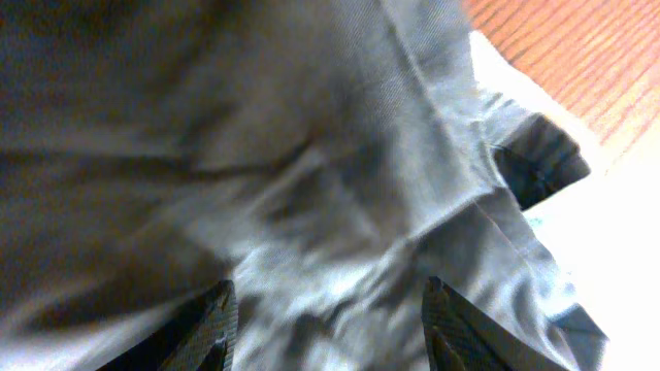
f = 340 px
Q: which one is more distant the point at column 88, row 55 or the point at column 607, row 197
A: point at column 607, row 197
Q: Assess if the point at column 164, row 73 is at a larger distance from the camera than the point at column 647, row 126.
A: no
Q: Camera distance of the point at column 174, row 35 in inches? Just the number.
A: 3.4
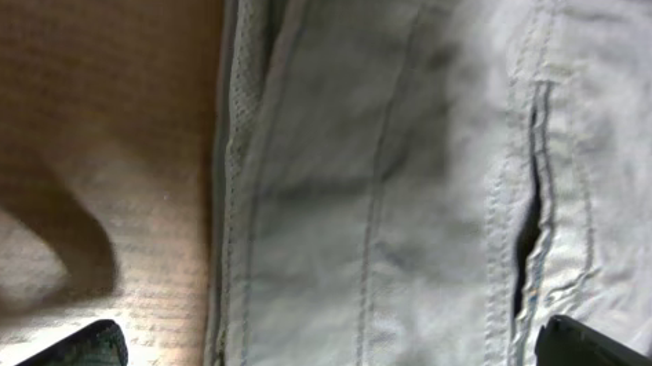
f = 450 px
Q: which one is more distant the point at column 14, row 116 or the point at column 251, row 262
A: point at column 251, row 262
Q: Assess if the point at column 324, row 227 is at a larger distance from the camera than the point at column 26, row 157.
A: yes
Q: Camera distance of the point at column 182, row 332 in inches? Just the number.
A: 4.7
